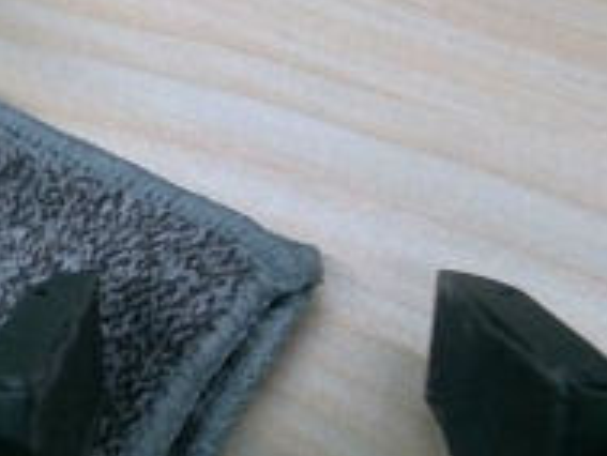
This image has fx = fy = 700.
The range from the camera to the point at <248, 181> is 13.2 centimeters.
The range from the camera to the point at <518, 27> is 14.6 centimeters.
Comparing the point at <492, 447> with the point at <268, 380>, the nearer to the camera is the point at <492, 447>.
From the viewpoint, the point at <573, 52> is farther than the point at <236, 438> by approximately 3.2 centimeters.
